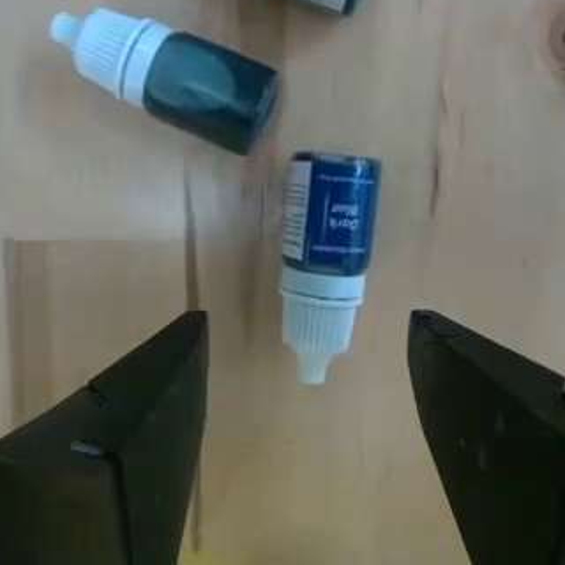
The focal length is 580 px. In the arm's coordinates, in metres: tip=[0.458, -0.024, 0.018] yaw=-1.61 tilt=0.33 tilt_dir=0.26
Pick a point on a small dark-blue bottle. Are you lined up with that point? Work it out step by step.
Small dark-blue bottle: pixel (327, 242)
Where the gripper would land: (321, 333)
Gap right in the image ≈ 0.001 m
Gap up in the image ≈ 0.018 m
Image right, in the arm's axes = (cos(yaw), sin(yaw)) = (cos(-1.61), sin(-1.61)) = (-0.039, -0.999)
Image up, in the arm's axes = (-sin(yaw), cos(yaw)) = (0.999, -0.039)
Move = gap right · image right + gap up · image up = 0.001 · (-0.039, -0.999) + 0.018 · (0.999, -0.039) = (0.018, -0.002) m
Target = tip + move = (0.458, -0.024) + (0.018, -0.002) = (0.476, -0.026) m
Length of the move = √(0.018² + (-0.002)²) = 0.018 m
Lined up (within 0.02 m)? 0.018 < 0.02, so yes
